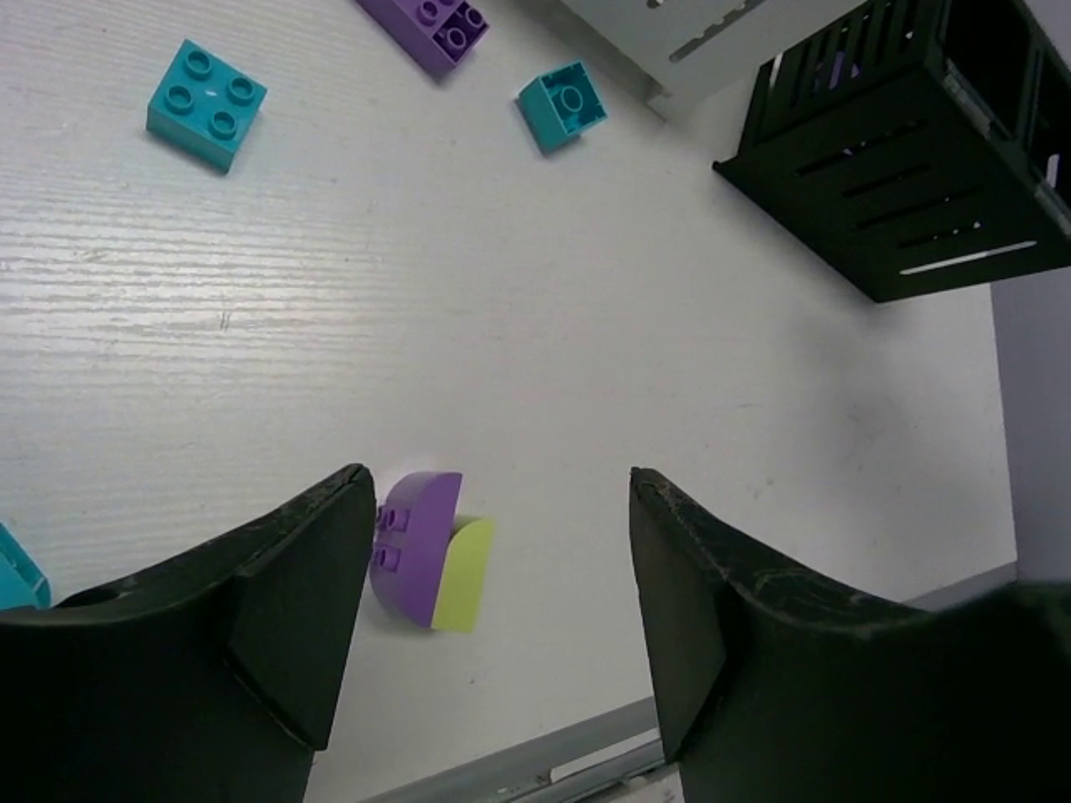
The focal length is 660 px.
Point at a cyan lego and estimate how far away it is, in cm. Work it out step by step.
Position in the image: (203, 107)
Edge pixels: (182, 147), (228, 66)
Size in pixels = √((228 − 182)² + (147 − 66)²) = 93 px
True size ≈ 3.5 cm
Distance from the camera = focal length × true size / size in pixels = 660 × 3.5 / 93 = 24.8 cm
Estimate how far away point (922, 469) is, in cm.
51.6
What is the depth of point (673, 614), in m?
0.104
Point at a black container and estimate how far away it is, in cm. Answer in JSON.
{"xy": [906, 143], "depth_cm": 34.4}
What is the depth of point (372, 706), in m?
0.280
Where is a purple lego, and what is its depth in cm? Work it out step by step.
Position in the image: (414, 526)
Edge pixels: (397, 611), (425, 471)
Size in pixels = √((425 − 397)² + (611 − 471)²) = 143 px
True size ≈ 5.7 cm
Distance from the camera = focal length × true size / size in pixels = 660 × 5.7 / 143 = 26.3 cm
